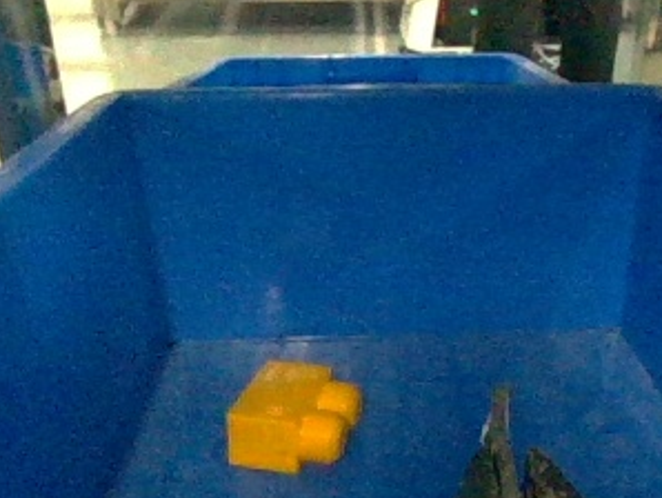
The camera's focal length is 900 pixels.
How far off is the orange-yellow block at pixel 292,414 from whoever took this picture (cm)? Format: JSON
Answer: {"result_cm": 46.0}
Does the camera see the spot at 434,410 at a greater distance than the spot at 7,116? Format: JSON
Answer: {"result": false}
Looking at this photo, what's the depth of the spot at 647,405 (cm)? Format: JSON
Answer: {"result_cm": 50.7}
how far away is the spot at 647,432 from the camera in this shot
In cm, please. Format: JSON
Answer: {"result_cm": 48.2}
